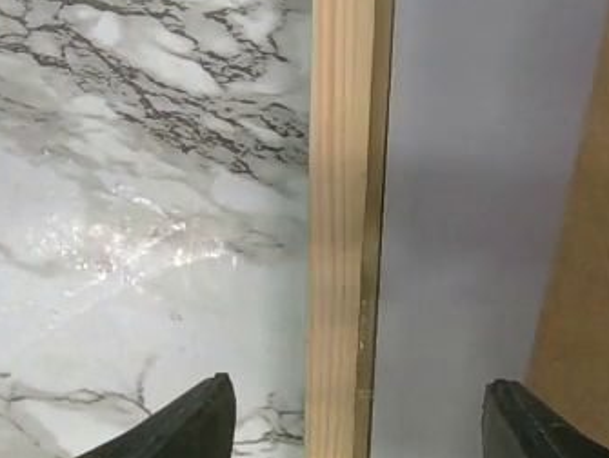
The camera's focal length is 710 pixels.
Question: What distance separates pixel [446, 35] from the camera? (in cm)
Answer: That's 19.3 centimetres.

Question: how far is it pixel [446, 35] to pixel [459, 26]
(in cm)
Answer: Around 0.4 centimetres.

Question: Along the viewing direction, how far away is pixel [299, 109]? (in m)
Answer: 0.202 metres from the camera.

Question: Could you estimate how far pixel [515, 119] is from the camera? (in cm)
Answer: About 19.9 centimetres.

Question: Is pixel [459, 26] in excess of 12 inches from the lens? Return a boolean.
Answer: false

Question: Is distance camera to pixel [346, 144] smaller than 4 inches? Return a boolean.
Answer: false

